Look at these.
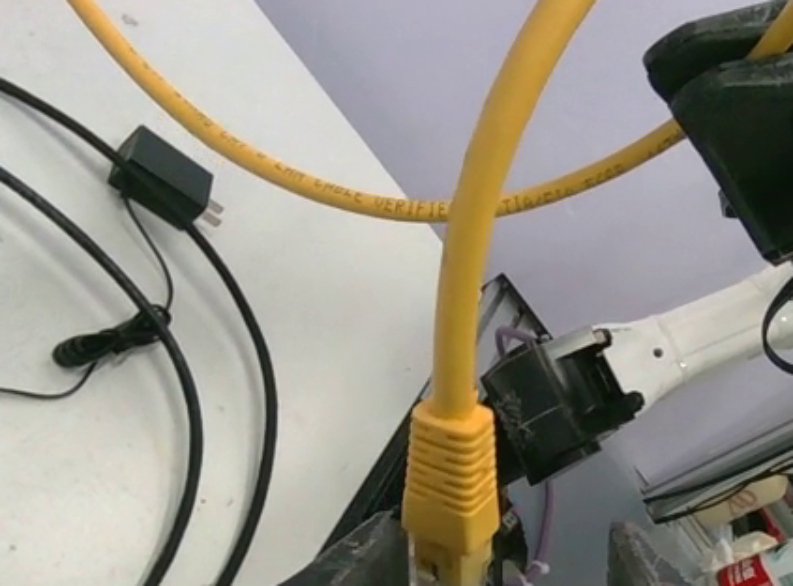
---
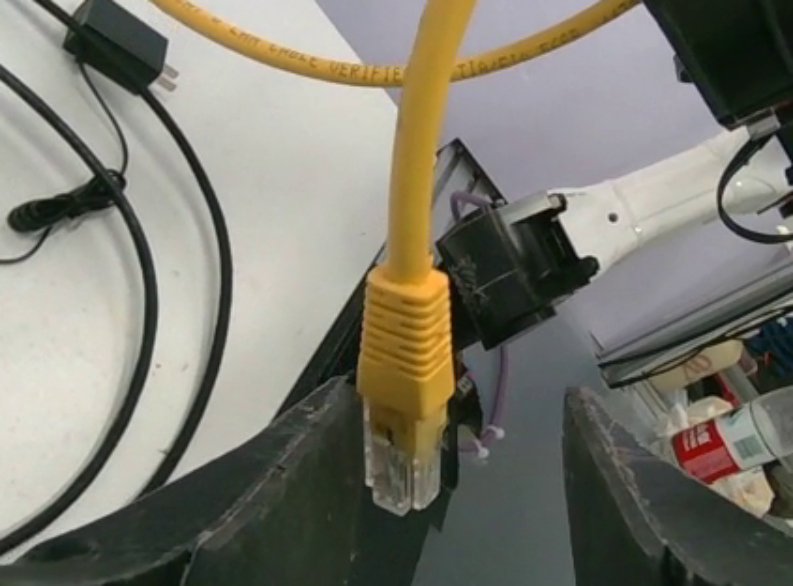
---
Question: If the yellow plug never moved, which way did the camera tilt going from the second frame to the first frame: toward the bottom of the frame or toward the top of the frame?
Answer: toward the top of the frame

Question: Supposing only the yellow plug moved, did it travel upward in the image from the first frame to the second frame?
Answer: yes

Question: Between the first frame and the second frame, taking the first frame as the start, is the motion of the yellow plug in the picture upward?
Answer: yes

